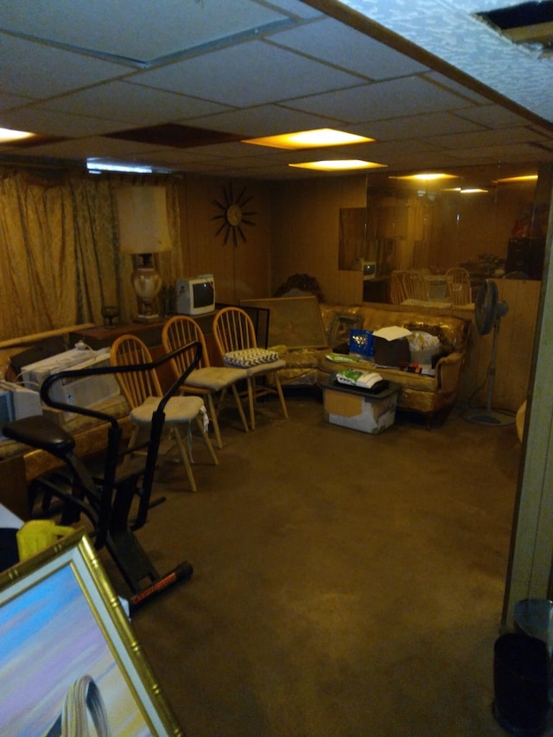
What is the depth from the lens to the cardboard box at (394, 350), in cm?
443.4
